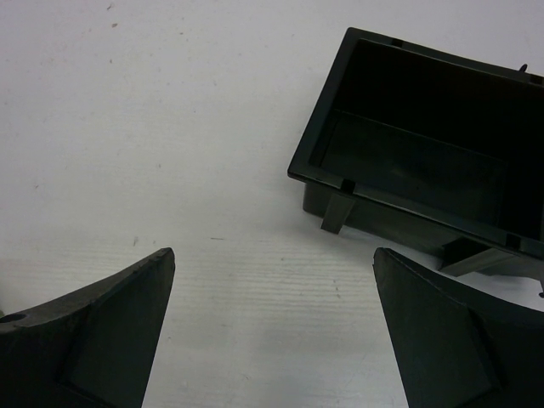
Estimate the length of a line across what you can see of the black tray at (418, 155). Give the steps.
Real size ≈ 12.8 cm
Edge pixels: (408, 245), (456, 56)
Apparent size = √((456 - 408)² + (245 - 56)²) = 195 px
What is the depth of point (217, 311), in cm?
23.0
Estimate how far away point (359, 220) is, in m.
0.23
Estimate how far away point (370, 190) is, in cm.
18.2
